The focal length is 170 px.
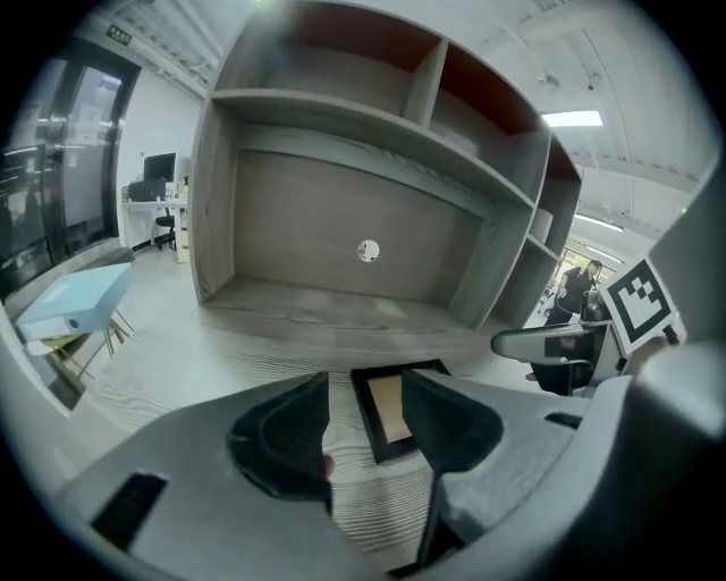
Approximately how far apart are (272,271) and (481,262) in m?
0.532

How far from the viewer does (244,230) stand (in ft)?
1.031

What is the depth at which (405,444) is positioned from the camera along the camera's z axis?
0.139 m

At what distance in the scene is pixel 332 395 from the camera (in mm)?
182

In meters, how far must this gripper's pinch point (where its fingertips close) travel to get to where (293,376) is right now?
0.136

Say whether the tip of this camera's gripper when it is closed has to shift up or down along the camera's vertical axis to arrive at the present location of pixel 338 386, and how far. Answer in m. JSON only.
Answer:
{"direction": "down", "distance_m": 0.069}

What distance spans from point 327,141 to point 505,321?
748 mm

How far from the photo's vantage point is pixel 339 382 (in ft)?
0.656

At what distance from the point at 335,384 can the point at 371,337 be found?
0.116m

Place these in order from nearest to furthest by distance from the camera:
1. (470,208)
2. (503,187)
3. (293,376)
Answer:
(293,376), (503,187), (470,208)

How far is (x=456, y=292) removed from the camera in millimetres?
488

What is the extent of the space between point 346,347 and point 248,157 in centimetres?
40.2

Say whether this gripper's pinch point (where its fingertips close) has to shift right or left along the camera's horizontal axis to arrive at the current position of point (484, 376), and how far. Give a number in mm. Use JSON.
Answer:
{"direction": "right", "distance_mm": 217}

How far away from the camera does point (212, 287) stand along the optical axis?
0.876ft

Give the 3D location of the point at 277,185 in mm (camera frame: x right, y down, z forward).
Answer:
(-173, -206, 288)

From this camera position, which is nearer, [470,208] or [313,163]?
[313,163]

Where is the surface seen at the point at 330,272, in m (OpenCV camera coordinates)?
(-0.079, -0.038, 0.397)

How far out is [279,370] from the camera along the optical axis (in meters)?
0.191

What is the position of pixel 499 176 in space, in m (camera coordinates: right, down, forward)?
(0.239, -0.198, 0.222)

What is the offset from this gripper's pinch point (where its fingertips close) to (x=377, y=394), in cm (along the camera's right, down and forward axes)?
(0.8, 7.6, 7.9)

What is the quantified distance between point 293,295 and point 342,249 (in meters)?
0.148

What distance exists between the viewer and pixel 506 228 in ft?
1.101

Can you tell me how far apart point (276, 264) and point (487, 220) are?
1.806 ft

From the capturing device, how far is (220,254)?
0.912 feet

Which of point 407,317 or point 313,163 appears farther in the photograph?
point 407,317

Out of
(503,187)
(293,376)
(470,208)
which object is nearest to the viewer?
(293,376)

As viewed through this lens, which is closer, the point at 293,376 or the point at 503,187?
the point at 293,376
